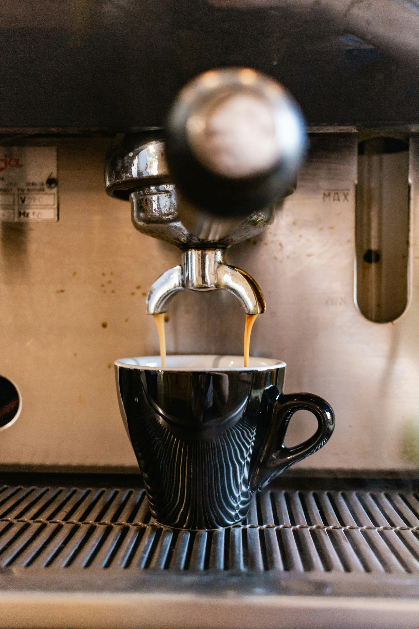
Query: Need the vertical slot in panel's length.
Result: Approx. 9.2 centimeters.
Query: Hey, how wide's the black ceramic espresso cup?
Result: Approx. 8.4 centimeters.
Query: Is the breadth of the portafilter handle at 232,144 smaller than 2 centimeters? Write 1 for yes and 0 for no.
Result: 0
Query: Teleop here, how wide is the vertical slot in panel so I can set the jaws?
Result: Approx. 2.6 centimeters.
